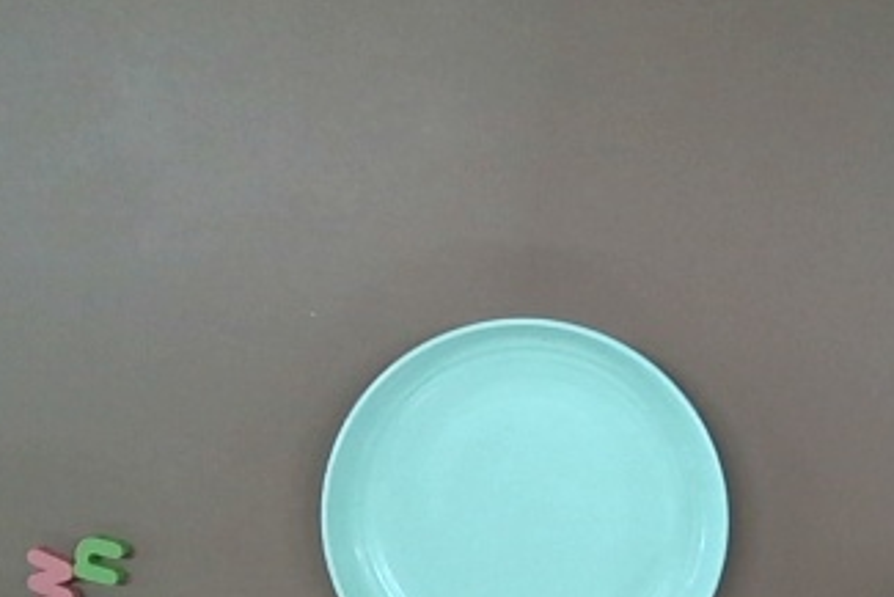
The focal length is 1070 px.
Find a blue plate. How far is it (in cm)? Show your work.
Pixel: (526, 521)
Opposite edges: (323, 518), (727, 518)
Size in the image = 727 - 323 = 404 px
Actual size: about 19.8 cm
Distance from the camera = focal length * actual size / size in the image = 1070 * 19.8 / 404 = 52.4 cm
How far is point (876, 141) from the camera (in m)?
0.51
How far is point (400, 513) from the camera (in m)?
0.54
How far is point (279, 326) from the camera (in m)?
0.54
